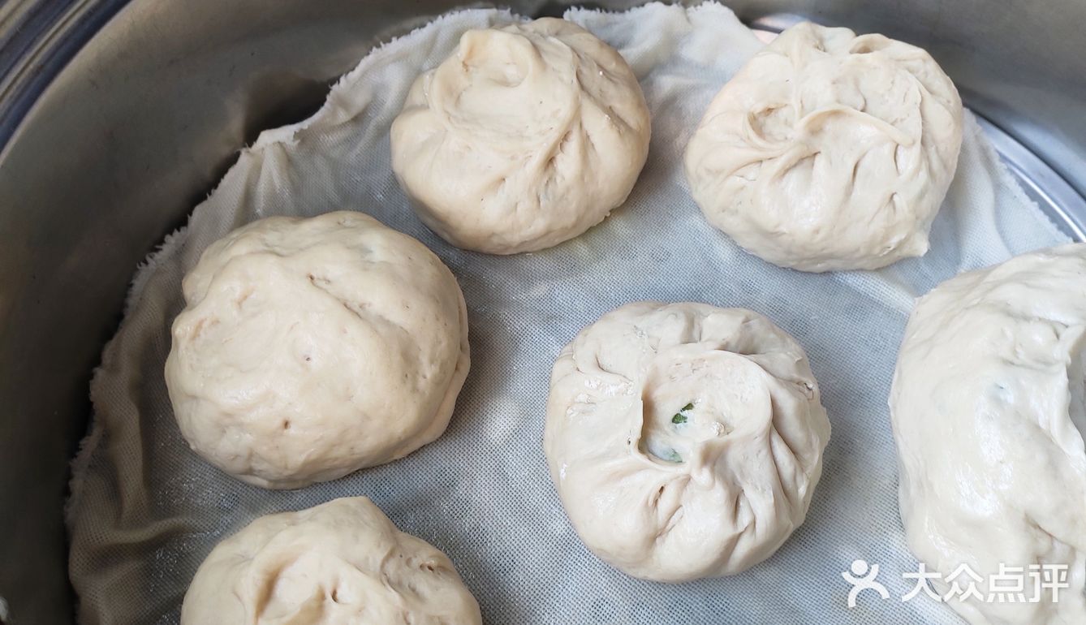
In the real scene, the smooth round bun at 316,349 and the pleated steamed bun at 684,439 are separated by 10.2 centimeters, point to point.
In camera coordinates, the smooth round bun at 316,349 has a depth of 32.2 centimeters.
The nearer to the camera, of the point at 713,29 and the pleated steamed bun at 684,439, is the pleated steamed bun at 684,439.
